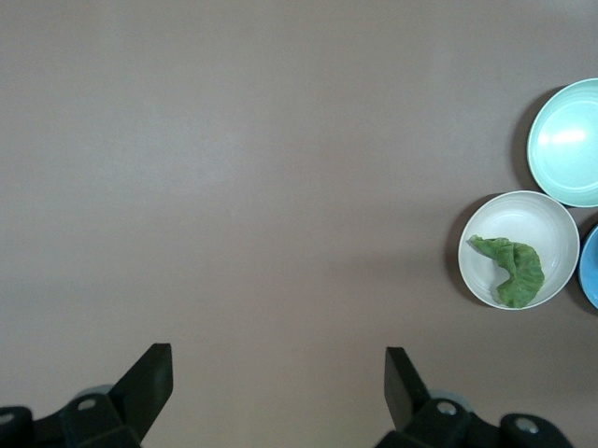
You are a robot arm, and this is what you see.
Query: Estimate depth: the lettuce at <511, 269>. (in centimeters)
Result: 58.6 cm
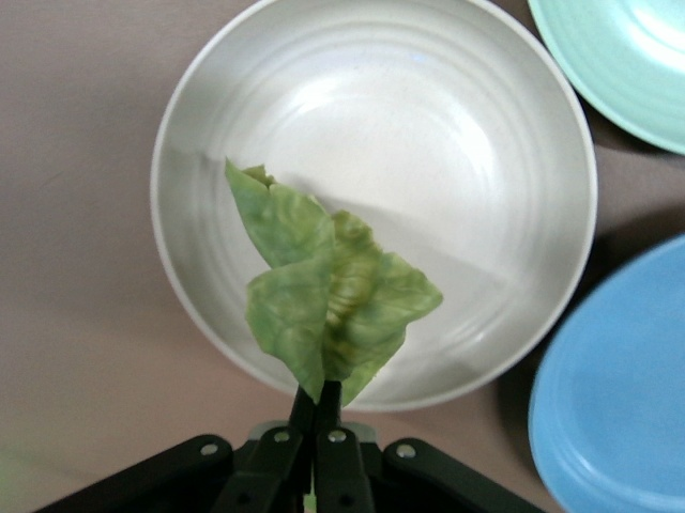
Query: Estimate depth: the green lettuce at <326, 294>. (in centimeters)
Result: 14.2 cm
